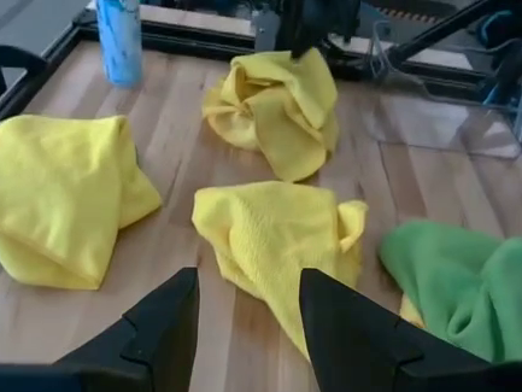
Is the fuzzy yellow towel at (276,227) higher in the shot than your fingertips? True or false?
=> True
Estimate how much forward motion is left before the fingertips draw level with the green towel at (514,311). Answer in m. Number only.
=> 0.174
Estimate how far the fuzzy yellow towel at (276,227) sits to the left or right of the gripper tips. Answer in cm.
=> 4.2 right
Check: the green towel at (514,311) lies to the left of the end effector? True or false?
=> False
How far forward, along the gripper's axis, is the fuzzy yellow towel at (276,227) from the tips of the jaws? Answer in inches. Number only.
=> 9.4
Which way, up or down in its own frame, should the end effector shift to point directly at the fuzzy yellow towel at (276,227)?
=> down
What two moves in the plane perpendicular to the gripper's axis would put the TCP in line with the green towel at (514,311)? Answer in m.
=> 0.229 right, 0.121 down
